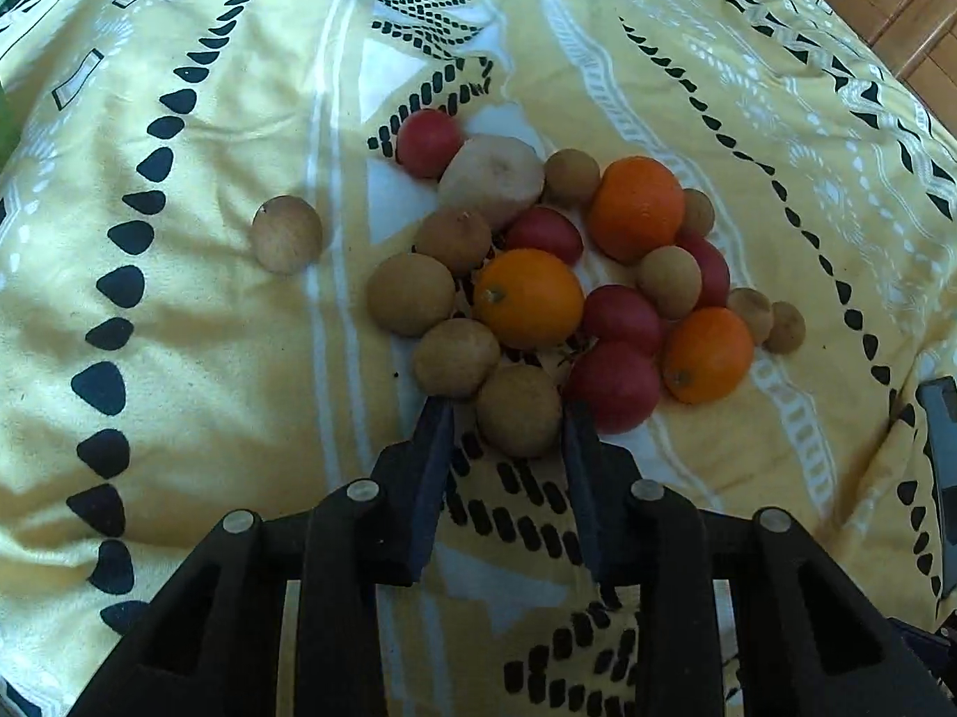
Tell me how wide the brown fruit at [518, 409] is. (Unit: cm) Roughly is fine. Answer in JSON.
Answer: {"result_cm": 2}
What's the distance between the pale pear-like fruit at [490, 181] and the yellow patterned cloth at [234, 186], in cm? Roughly is fine. Answer in JSON.
Answer: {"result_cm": 9}
